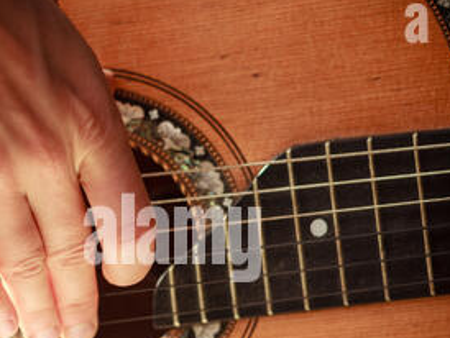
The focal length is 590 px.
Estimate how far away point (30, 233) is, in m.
0.187
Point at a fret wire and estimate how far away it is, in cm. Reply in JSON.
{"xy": [378, 222], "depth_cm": 20.6}
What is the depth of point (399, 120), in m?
0.212
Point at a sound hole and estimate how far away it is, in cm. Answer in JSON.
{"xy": [127, 296], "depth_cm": 22.1}
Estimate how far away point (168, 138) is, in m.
0.219
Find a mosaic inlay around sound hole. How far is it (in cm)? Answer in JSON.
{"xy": [125, 309], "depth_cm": 22.1}
